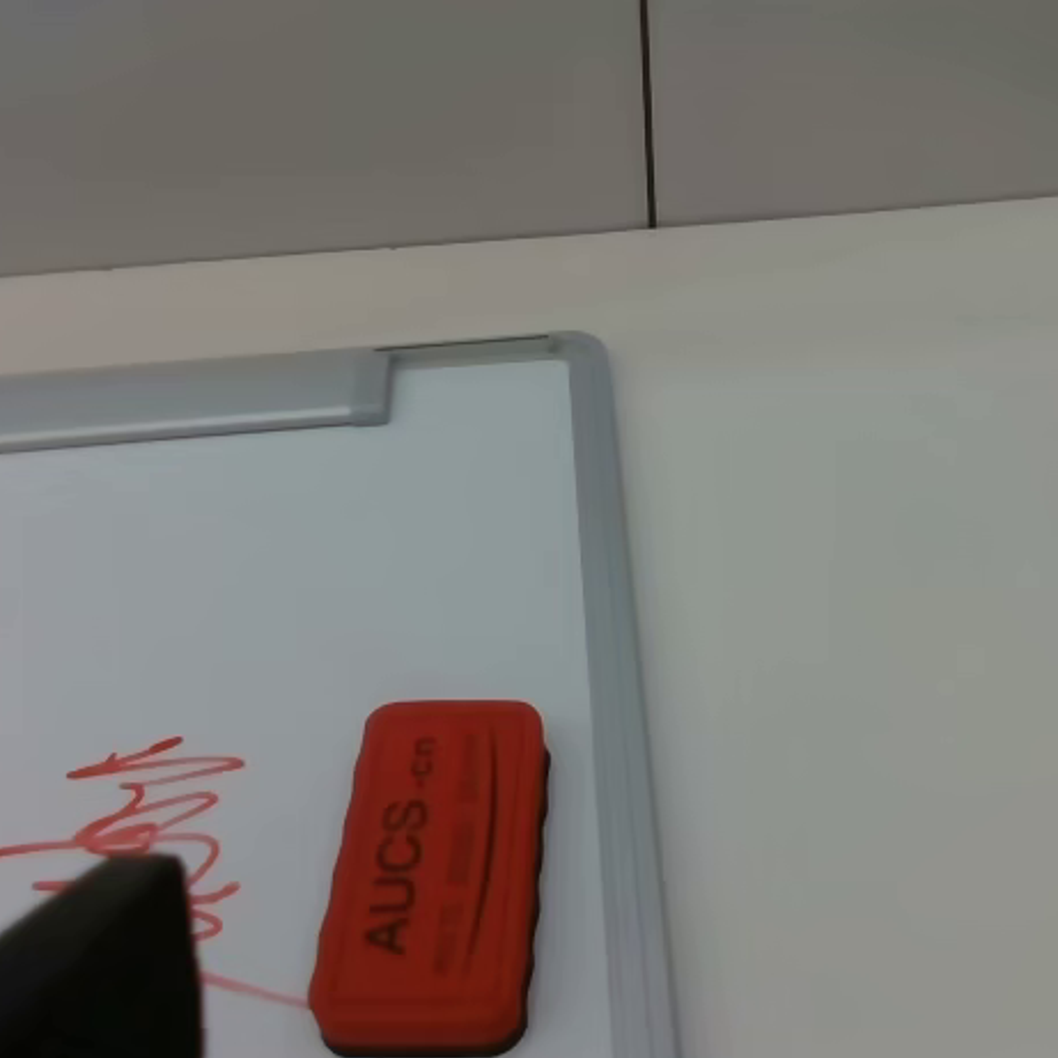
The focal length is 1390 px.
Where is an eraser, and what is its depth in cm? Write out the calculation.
Location: (425, 958)
Opposite edges: (336, 867), (537, 891)
Apparent span = √((537 − 336)² + (891 − 867)²) = 202 px
Actual span ≈ 5.6 cm
Depth = focal length × actual span ÷ apparent span = 1390 × 5.6 ÷ 202 = 38.5 cm
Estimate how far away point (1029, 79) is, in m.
0.626
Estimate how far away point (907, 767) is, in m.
0.444
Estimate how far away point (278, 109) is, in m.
0.600
